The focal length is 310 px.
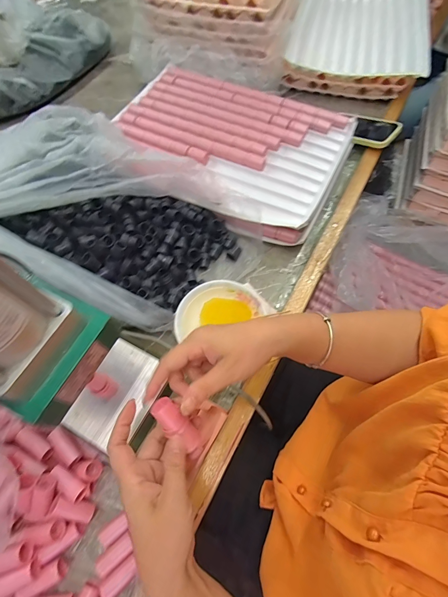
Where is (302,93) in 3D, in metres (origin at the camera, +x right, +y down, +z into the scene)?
(0.195, -0.508, 0.760)

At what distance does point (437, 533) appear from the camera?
0.193 metres

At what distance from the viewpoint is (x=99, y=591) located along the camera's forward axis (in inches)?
12.92

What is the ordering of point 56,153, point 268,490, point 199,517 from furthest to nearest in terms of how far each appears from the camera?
point 56,153
point 268,490
point 199,517

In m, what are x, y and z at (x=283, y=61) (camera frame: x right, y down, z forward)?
(0.135, -0.534, 0.691)

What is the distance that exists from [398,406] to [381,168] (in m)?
0.893

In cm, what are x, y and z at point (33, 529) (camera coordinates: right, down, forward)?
(-22.1, 26.8, 35.6)

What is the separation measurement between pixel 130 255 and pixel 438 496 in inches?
17.58

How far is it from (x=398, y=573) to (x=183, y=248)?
43.9 centimetres

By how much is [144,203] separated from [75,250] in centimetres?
13.5

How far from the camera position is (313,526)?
0.333 metres

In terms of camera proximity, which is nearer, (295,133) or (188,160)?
(188,160)

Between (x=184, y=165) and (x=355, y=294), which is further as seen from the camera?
(x=355, y=294)

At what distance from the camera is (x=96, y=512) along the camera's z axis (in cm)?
37.3

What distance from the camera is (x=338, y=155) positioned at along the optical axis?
57.4cm

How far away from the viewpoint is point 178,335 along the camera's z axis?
0.450 m

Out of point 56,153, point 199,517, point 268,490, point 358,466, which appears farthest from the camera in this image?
point 56,153

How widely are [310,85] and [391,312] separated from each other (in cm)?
66.0

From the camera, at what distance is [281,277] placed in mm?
522

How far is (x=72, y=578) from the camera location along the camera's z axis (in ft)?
1.149

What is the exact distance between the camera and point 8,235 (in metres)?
0.424

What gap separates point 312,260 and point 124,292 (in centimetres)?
30.1

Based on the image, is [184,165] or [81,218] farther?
[81,218]
